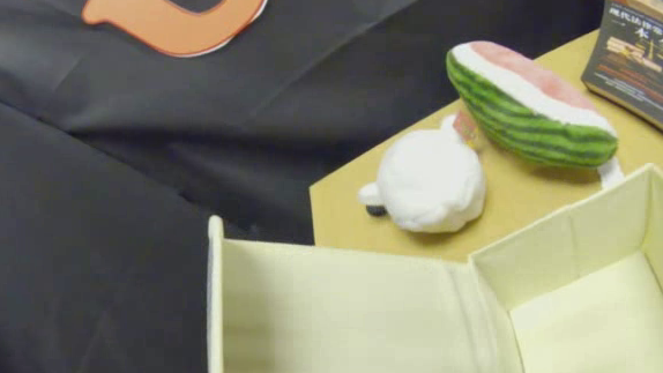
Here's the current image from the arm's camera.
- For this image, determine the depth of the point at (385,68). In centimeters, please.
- 73.4 cm
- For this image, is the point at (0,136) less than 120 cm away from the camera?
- Yes
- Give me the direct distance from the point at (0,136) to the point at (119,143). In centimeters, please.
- 27.6 cm
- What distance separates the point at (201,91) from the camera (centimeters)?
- 71.7 cm
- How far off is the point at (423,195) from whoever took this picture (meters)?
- 0.457 m
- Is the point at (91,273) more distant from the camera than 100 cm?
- No
